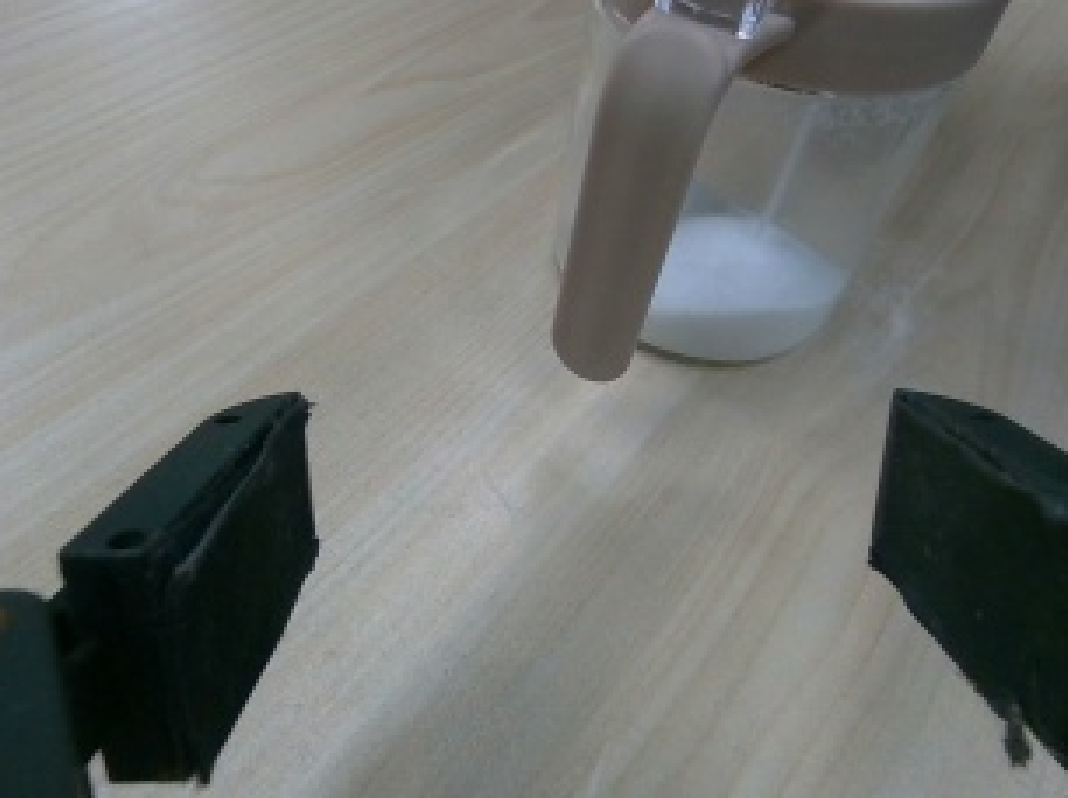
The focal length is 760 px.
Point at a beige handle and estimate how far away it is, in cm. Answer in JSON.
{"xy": [677, 61], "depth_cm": 11.3}
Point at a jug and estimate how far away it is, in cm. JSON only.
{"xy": [775, 71], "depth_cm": 13.0}
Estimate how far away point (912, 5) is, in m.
0.122
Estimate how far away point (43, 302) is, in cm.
18.4
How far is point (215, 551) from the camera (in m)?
0.070
